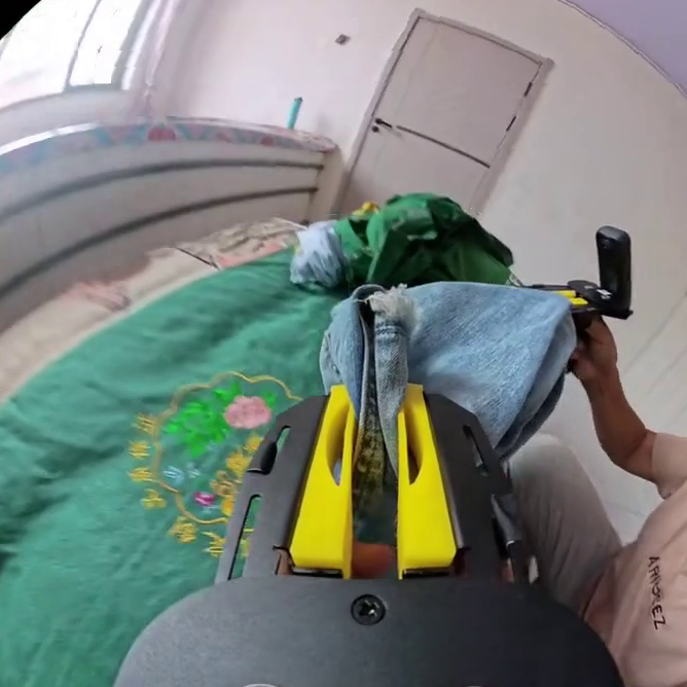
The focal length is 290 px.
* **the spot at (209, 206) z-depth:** 197.0 cm
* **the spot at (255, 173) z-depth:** 224.6 cm
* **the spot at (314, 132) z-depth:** 300.0 cm
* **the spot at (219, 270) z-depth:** 95.5 cm
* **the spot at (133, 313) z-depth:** 67.9 cm
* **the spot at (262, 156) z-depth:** 220.6 cm
